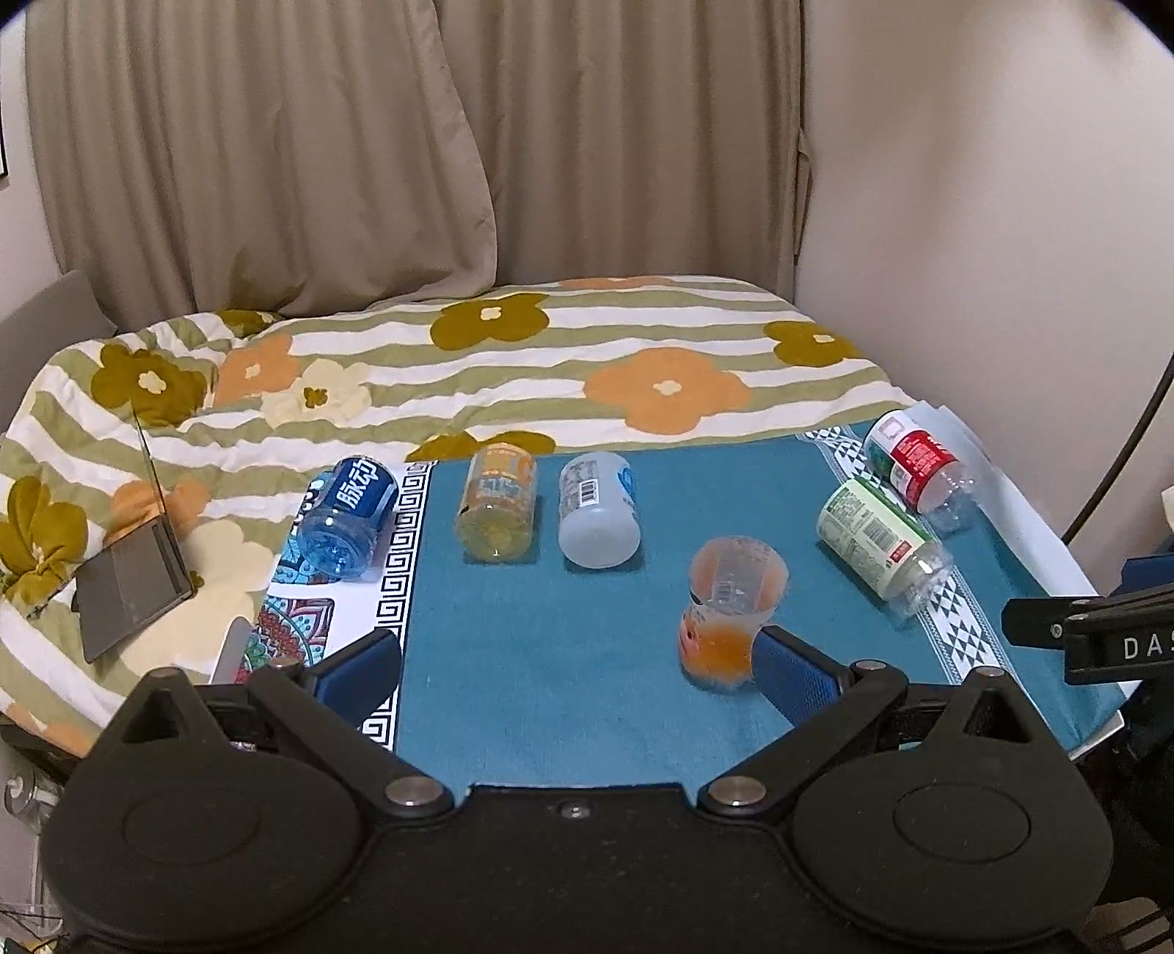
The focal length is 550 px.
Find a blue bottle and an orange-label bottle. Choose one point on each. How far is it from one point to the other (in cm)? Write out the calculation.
Blue bottle: pixel (344, 517), depth ≈ 38.2 cm
Orange-label bottle: pixel (497, 503), depth ≈ 39.1 cm
Gap across the image ≈ 11.7 cm
Depth gap = 39.1 - 38.2 = 0.9 cm
Distance = √(gap across the image² + depth gap²) = √(11.7² + 0.9²) = 11.7 cm
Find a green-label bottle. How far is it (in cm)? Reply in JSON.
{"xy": [877, 543], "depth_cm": 35.6}
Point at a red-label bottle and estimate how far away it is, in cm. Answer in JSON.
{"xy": [916, 470], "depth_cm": 42.5}
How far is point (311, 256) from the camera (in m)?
1.270
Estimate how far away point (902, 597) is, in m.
0.351
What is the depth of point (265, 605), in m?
0.380
